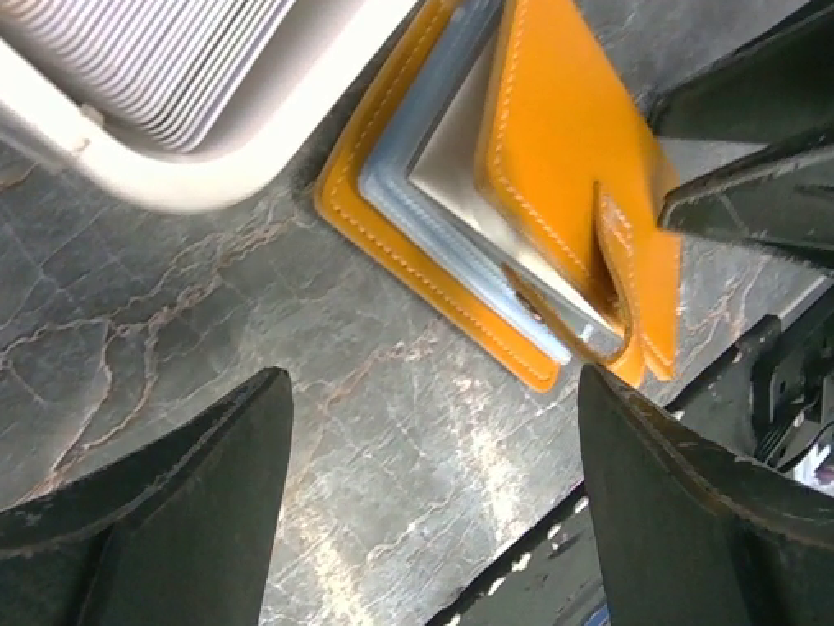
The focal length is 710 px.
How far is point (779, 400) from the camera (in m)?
0.325
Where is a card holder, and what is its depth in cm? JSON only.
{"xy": [559, 289], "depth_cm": 15.6}
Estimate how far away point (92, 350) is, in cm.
13.7
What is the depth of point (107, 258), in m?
0.134
